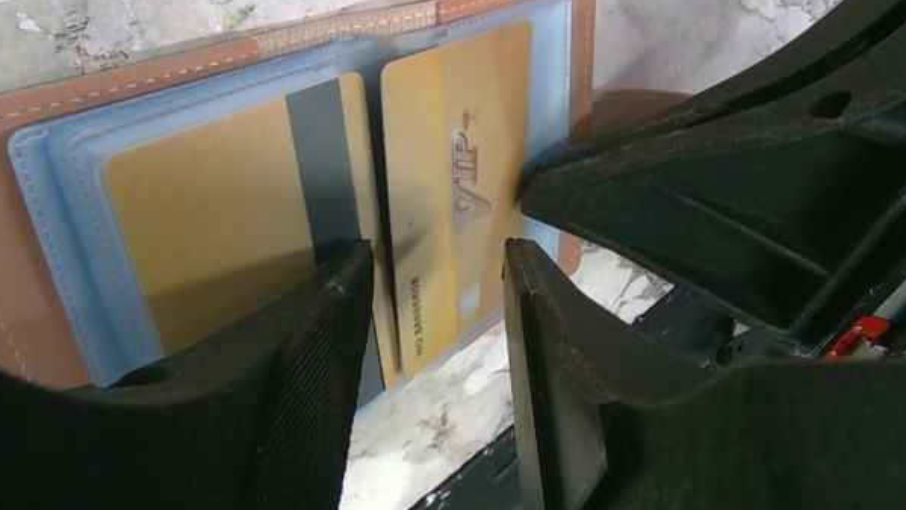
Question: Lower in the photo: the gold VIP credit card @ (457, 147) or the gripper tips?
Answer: the gripper tips

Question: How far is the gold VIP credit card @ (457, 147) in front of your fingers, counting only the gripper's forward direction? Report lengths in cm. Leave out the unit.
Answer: 2.7

